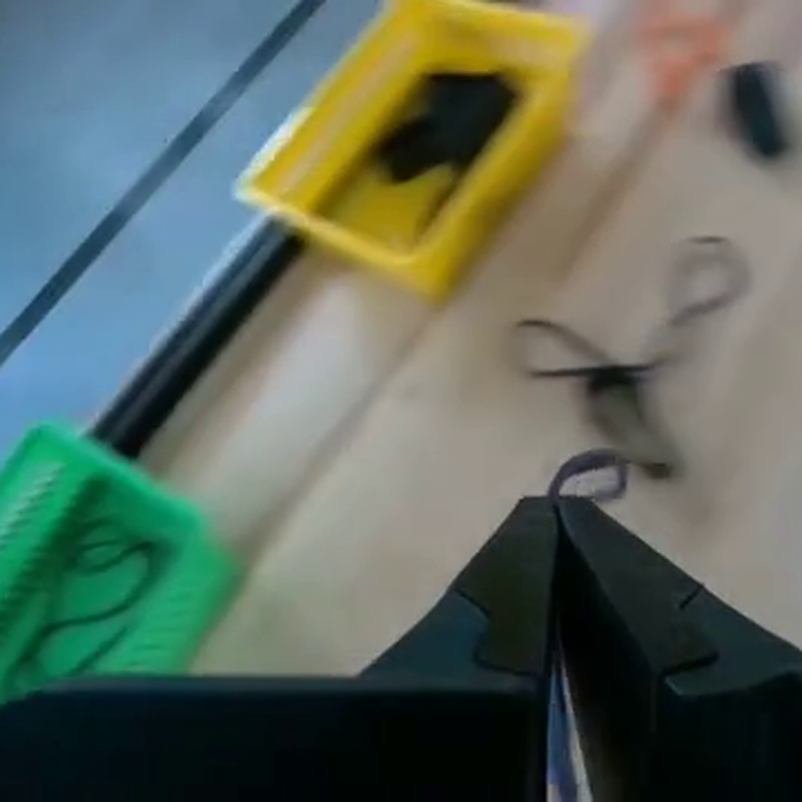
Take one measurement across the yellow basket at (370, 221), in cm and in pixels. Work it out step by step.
Actual span ≈ 11.5 cm
Opposite edges: (342, 62), (518, 192)
Span in pixels = √((518 - 342)² + (192 - 62)²) = 219 px
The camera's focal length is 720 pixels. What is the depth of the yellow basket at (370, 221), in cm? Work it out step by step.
Distance from the camera = focal length × actual span / span in pixels = 720 × 11.5 / 219 = 37.8 cm
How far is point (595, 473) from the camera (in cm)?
31.1
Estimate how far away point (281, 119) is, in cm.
169.9
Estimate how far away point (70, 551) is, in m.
0.350
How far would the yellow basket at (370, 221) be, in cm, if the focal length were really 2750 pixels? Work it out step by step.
Distance from the camera = focal length × actual span / span in pixels = 2750 × 11.5 / 219 = 144.4 cm
